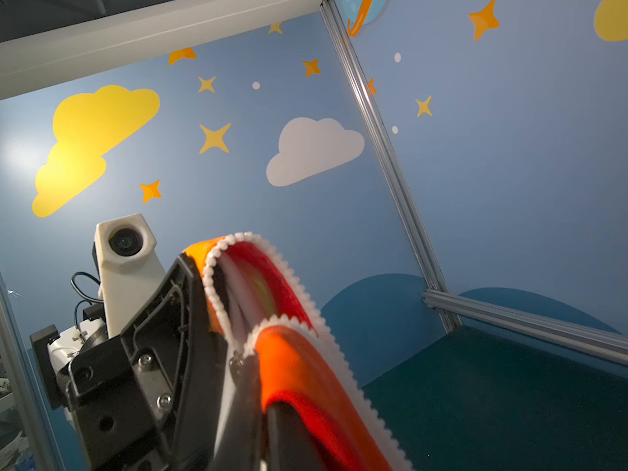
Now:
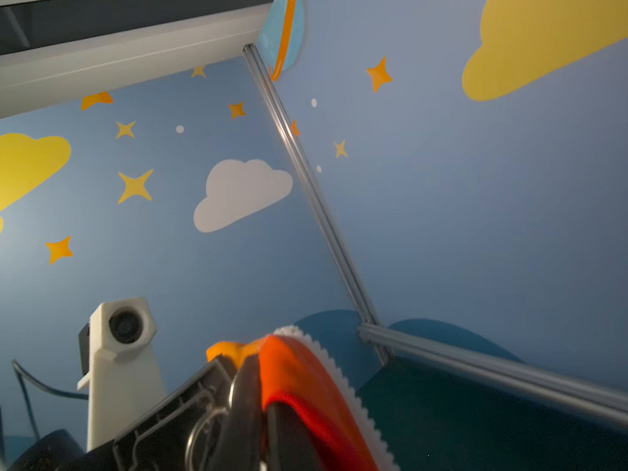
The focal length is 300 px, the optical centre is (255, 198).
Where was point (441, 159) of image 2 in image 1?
[549, 113]
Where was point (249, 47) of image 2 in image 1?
[328, 1]
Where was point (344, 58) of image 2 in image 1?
[440, 6]
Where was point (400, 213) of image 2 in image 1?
[488, 174]
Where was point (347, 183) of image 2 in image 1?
[427, 143]
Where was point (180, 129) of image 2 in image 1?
[256, 85]
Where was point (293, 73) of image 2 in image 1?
[376, 27]
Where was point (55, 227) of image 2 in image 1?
[146, 171]
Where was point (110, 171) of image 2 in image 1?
[192, 123]
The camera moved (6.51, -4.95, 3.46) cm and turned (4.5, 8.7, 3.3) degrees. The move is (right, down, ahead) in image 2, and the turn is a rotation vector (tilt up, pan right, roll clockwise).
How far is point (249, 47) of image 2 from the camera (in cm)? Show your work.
Match in image 1: (328, 1)
Lens distortion: small, but non-square pixels can throw off triangulation
Depth: about 93.9 cm
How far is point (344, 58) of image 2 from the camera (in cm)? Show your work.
Match in image 1: (440, 6)
Lens distortion: small, but non-square pixels can throw off triangulation
Depth: about 65.0 cm
